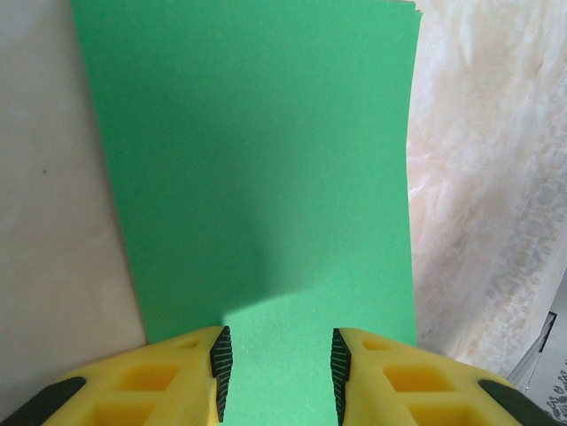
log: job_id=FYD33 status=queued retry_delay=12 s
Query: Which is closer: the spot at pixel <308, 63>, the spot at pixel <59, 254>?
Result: the spot at pixel <59, 254>
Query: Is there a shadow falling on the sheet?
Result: Yes, a soft one.
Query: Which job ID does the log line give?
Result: FYD33
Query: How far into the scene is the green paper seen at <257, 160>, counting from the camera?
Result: approx. 3.3 inches
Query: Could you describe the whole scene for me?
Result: A camera looks down past two yellow gripper fingers with black ridged tips at a green, paper-like sheet. The sheet lies on a pale, marbled surface, and a soft shadow falls across it. Part of a white object with dark markings shows at the right edge.
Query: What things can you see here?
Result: A green sheet, two yellow gripper fingers with black ridged tips, a pale marbled surface, and part of a white object with dark markings.
